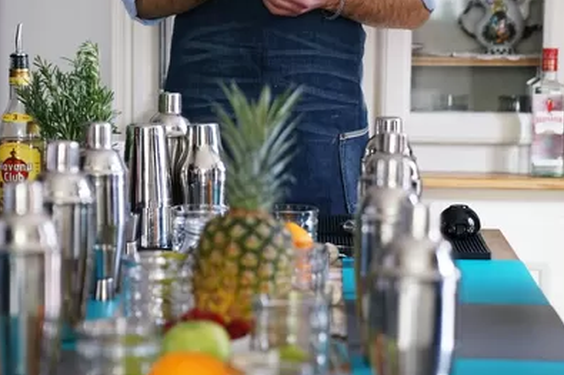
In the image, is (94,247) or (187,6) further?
(187,6)

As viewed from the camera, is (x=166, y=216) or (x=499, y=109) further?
(x=499, y=109)

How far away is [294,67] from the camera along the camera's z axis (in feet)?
7.93

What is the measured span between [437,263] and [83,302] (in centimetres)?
48

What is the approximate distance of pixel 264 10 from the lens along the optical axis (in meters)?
2.41

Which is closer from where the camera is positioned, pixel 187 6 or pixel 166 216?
pixel 166 216

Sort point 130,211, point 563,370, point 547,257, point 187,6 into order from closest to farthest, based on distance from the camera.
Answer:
point 563,370
point 130,211
point 187,6
point 547,257

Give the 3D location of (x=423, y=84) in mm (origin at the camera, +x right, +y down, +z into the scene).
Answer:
(375, -273, 3146)

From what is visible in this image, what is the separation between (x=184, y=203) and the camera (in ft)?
5.91

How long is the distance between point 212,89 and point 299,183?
271 millimetres

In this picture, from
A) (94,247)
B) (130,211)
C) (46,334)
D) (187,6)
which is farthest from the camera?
(187,6)

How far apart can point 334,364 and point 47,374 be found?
30 cm

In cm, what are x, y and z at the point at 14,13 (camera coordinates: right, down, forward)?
(-72, -47, 317)

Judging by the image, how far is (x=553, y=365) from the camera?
1.13 m

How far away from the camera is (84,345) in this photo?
2.91ft

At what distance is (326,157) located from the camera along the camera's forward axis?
2409 millimetres

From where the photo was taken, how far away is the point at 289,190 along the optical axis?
2.34 meters

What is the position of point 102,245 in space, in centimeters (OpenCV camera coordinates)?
(-21, 7, 140)

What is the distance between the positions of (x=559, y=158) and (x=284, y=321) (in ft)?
7.13

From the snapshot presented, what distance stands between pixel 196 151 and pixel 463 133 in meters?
1.49

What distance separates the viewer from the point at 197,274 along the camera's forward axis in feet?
3.71

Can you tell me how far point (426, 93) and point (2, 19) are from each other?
45.7 inches

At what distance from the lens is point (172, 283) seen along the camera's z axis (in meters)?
1.17
